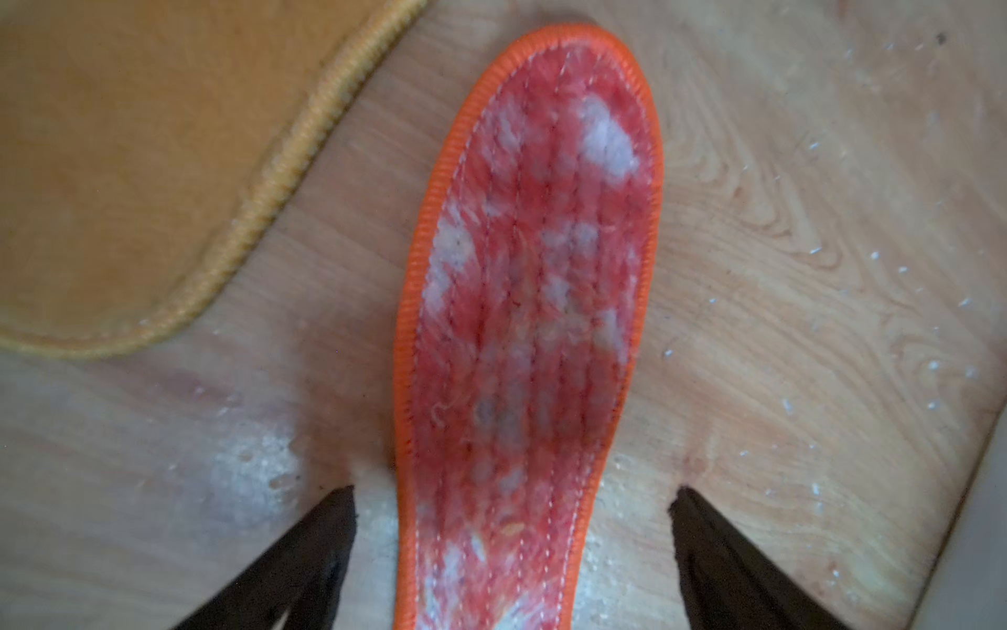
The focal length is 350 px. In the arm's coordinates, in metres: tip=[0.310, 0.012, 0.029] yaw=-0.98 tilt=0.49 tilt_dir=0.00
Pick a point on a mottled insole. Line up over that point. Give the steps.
Mottled insole: at (533, 252)
Spot straight below the gripper: (502, 490)
Offset right in the picture ≈ 0.009 m
Offset up in the picture ≈ 0.064 m
Picture right, in the arm's axes = (cos(yaw), sin(yaw)) = (cos(-0.98), sin(-0.98)) = (0.557, -0.830)
Picture up, in the arm's axes = (-sin(yaw), cos(yaw)) = (0.830, 0.557)
Move = offset right × picture right + offset up × picture up = 0.009 × (0.557, -0.830) + 0.064 × (0.830, 0.557) = (0.058, 0.028) m
Goal = tip + move = (0.310, 0.012) + (0.058, 0.028) = (0.368, 0.040) m
Length of the move = √(0.058² + 0.028²) = 0.064 m
Already lined up (within 0.02 m)? 0.064 ≥ 0.02, so no
